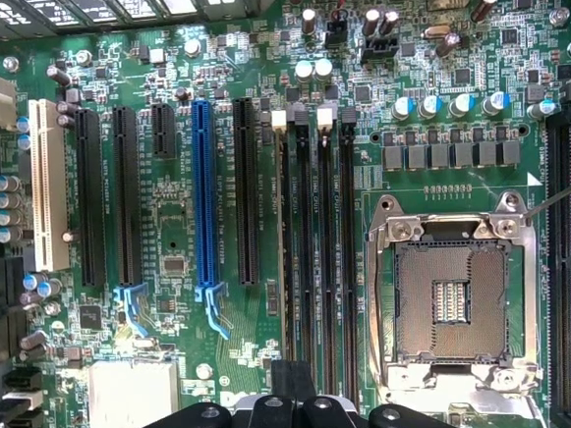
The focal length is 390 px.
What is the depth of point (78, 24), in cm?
19.5
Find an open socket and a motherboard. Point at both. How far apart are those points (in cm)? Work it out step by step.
Open socket: at (456, 295), depth ≈ 18.3 cm
Motherboard: at (172, 213), depth ≈ 20.0 cm
Difference in the image plane ≈ 14.4 cm
Depth difference = 20.0 - 18.3 = 1.7 cm
Total distance = √(difference in the image plane² + depth difference²) = √(14.4² + 1.7²) = 14.5 cm
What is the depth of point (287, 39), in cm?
18.9
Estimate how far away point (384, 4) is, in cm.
18.3
